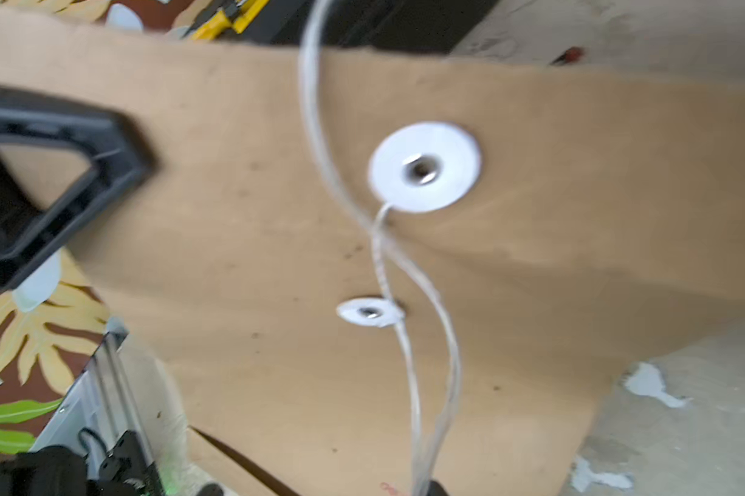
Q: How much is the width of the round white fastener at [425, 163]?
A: about 2.3 cm
